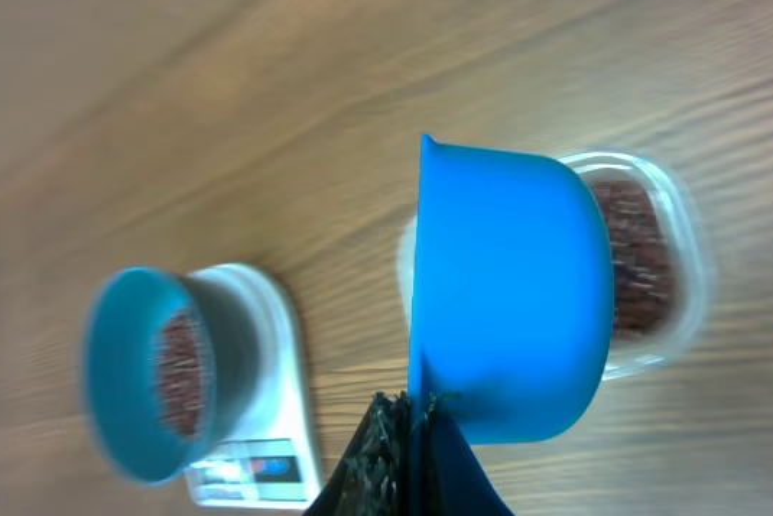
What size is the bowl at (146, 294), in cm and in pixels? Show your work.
True size: about 16.0 cm
Edge pixels: (164, 481), (173, 275)
Size in the image = sqrt((173 - 164)^2 + (481 - 275)^2) = 206 px
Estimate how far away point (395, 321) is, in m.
0.378
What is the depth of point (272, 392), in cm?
40.1
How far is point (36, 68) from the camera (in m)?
0.666
